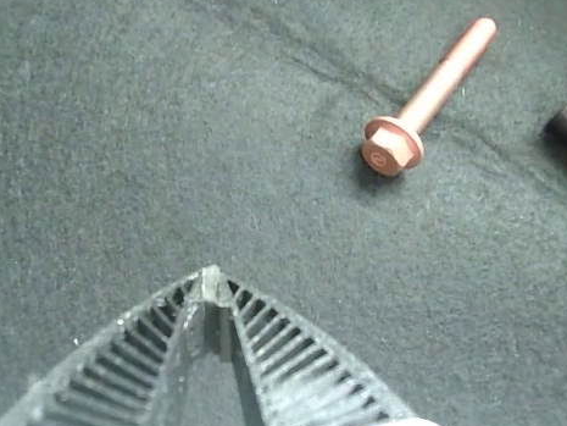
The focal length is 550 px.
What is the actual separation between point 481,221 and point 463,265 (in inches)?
0.61

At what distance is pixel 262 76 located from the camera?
0.590 ft

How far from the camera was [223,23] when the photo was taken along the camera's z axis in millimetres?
184

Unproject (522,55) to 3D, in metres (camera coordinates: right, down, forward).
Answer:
(0.083, -0.054, 0.194)

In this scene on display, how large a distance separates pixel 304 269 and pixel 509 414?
0.07m

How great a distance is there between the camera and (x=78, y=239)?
0.16m

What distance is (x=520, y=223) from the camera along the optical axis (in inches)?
6.86

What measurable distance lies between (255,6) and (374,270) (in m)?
0.10

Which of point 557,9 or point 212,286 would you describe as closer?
point 212,286

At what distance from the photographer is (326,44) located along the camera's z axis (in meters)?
0.19

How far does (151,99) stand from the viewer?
0.17 metres

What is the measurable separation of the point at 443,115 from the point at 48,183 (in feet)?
0.41

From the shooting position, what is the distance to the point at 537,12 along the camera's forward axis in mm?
201

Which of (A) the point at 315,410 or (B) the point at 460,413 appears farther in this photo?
(B) the point at 460,413

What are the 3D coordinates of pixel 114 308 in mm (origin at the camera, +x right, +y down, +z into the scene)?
(-47, 26, 152)

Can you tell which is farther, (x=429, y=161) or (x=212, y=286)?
(x=429, y=161)

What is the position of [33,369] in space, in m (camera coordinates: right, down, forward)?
(-0.065, 0.041, 0.145)

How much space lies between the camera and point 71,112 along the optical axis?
0.551 ft

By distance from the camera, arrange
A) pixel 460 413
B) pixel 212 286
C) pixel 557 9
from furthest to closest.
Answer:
pixel 557 9
pixel 460 413
pixel 212 286

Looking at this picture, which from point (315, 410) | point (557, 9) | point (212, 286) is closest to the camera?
point (315, 410)

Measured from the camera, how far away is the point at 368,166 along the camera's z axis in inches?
6.86

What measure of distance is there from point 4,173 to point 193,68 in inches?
2.59

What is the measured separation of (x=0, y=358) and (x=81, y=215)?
4.3cm
